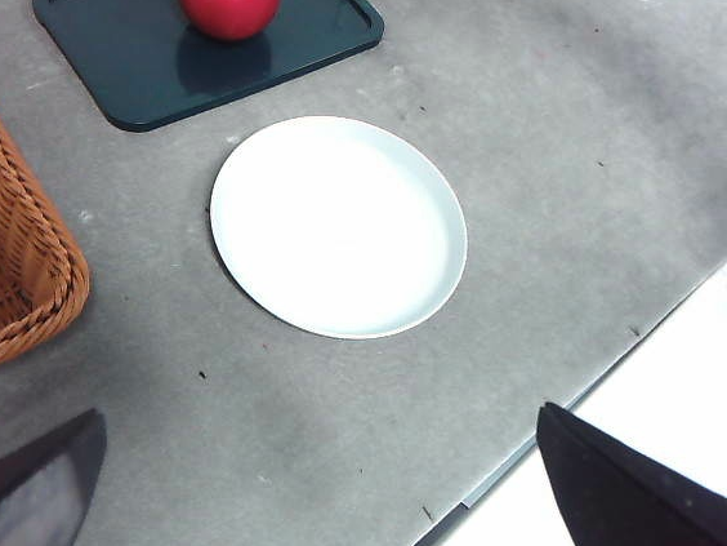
With respect to the tomato at (231,0), the fingertips show up on the right side of the frame.
In this photo, the way the tomato at (231,0) must go, left or right, to reach the basket at (25,248) is left.
The tray at (135,62), when compared with the basket at (25,248) in the photo, sits on the right.
